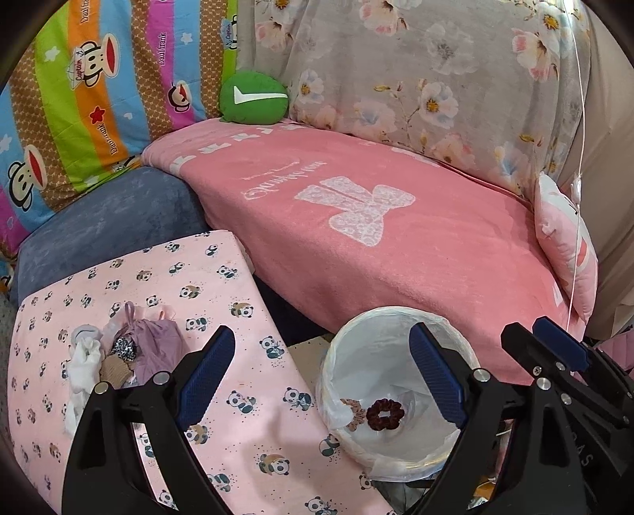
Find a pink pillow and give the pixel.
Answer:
[567, 246]

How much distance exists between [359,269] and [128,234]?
63.2 centimetres

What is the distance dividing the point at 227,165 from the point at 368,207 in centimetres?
41.8

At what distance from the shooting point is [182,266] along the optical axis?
1.304ft

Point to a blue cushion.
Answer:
(107, 222)

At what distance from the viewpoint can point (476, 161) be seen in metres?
0.719

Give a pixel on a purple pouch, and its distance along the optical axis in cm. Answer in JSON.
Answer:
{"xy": [157, 343], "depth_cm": 24.3}

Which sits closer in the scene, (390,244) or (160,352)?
(160,352)

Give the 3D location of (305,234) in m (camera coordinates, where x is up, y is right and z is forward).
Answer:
(0.046, -0.032, 0.450)

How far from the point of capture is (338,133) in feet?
3.228

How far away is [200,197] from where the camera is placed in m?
0.644

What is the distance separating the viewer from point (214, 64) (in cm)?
77.4

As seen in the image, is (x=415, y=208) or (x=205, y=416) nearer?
(x=205, y=416)

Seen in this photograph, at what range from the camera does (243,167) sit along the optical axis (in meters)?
0.622

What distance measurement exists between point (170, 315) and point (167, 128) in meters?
0.912

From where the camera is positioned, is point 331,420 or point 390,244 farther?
point 390,244

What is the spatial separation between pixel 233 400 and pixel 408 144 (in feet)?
3.260

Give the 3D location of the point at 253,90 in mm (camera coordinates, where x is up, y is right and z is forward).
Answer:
(809, -334, 931)

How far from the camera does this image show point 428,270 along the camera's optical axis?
40.3 centimetres

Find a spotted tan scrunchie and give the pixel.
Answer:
(355, 412)

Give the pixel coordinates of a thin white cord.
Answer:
(577, 198)

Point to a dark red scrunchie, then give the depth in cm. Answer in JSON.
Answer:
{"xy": [384, 414], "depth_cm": 43.5}

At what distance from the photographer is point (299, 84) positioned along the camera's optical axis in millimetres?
918
